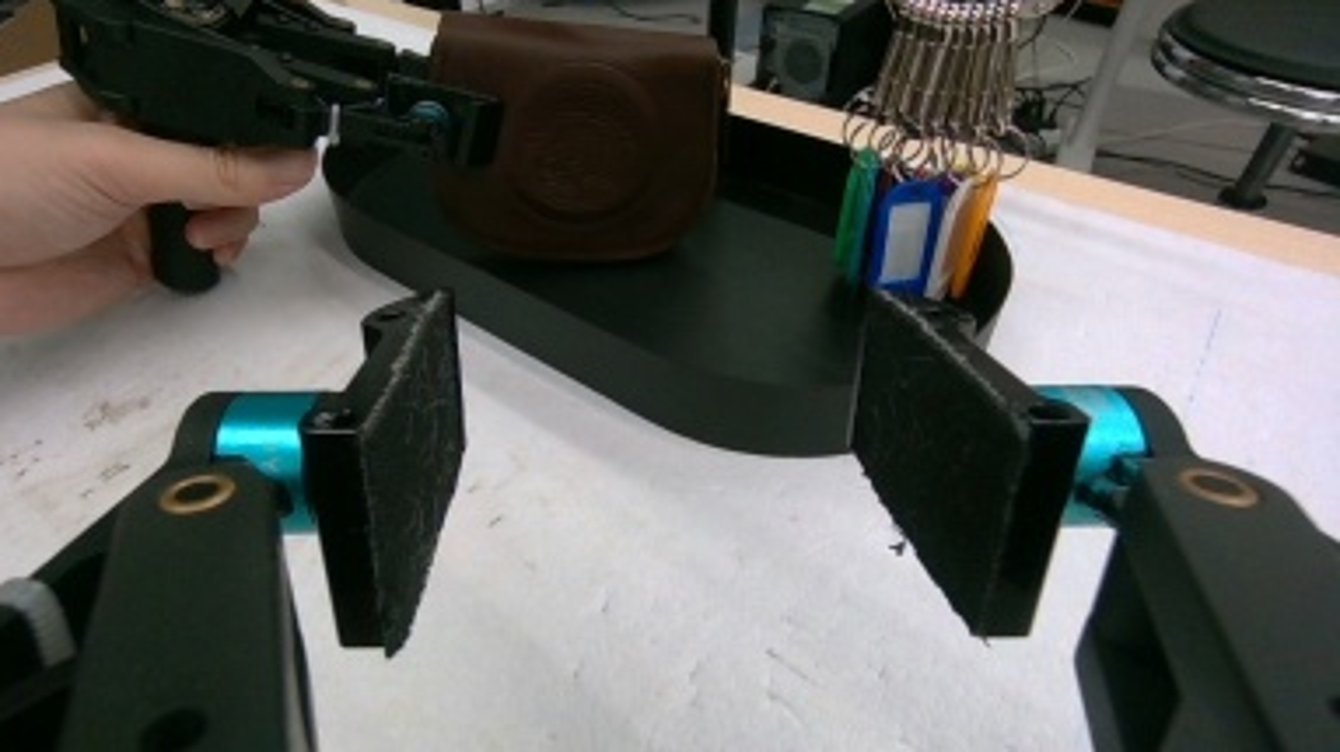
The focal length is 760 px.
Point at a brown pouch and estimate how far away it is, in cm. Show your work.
Pixel: (596, 187)
Endpoints: (561, 256), (582, 26)
Size in pixels = √((582 - 561)² + (256 - 26)²) = 231 px
Real size ≈ 8.3 cm
Depth = focal length · real size / size in pixels = 760 · 8.3 / 231 = 27.3 cm
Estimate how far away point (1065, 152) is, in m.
1.594
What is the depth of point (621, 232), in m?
0.296
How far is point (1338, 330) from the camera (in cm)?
26.6
